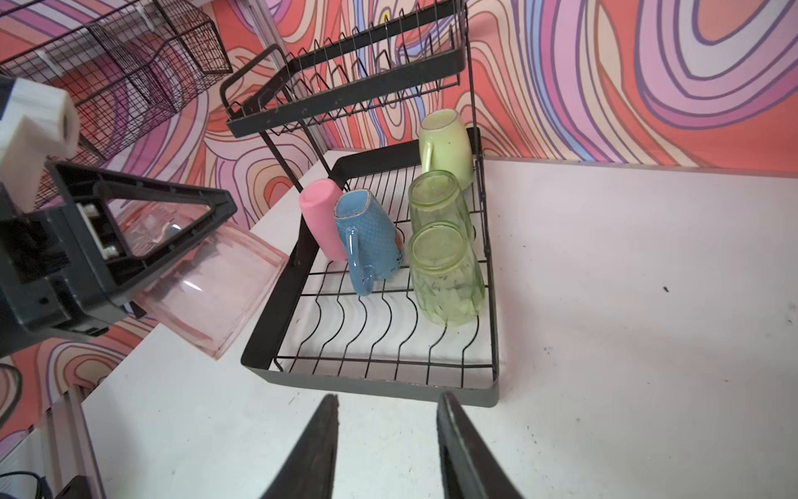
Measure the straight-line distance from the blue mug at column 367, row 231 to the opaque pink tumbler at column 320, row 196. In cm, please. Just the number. 9.6
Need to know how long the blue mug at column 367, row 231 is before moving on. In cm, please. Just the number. 11.3
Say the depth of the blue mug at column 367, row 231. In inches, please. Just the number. 13.5
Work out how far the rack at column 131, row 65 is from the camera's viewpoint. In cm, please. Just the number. 47.6
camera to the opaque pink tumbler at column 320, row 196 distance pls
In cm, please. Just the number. 39.1
